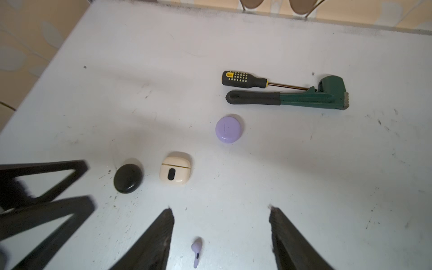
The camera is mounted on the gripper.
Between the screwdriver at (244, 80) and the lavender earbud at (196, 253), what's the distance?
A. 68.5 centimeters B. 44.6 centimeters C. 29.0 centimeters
C. 29.0 centimeters
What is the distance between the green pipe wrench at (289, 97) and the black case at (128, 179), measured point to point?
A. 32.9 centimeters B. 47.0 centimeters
A. 32.9 centimeters
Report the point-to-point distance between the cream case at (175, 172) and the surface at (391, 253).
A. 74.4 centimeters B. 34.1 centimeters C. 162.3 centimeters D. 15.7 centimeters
B. 34.1 centimeters
